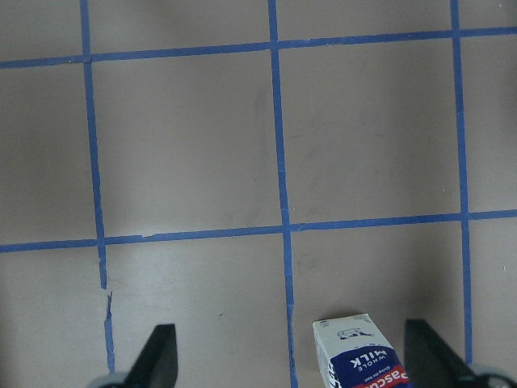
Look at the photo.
1. How far is the carton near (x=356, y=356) in front of your fingers, counting only the gripper's forward direction?
a) 41cm
b) 11cm
c) 81cm
d) 21cm
d) 21cm
2. The gripper should point straight at the carton. How far must it move in each in-plane direction?
a) 9cm to the left / 13cm up
b) 9cm to the right / 13cm up
c) 9cm to the left / 13cm down
d) 9cm to the right / 13cm down
d) 9cm to the right / 13cm down
